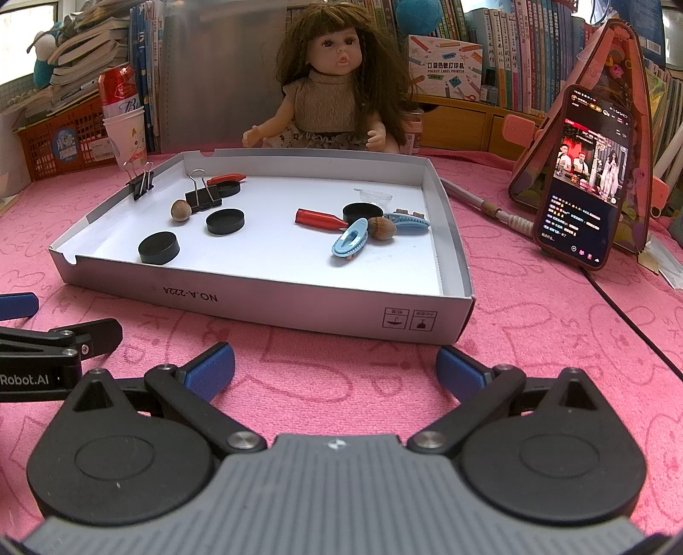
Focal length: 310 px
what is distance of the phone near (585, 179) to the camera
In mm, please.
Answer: The phone near (585, 179) sits about 211 mm away.
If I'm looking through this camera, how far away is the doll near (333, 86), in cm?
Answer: Its depth is about 35.6 cm.
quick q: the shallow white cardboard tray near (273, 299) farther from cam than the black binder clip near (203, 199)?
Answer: no
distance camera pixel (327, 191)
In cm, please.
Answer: Looks like 31.9 cm.
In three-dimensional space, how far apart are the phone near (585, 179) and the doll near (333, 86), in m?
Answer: My estimate is 0.309 m.
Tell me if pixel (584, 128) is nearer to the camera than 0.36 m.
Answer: yes
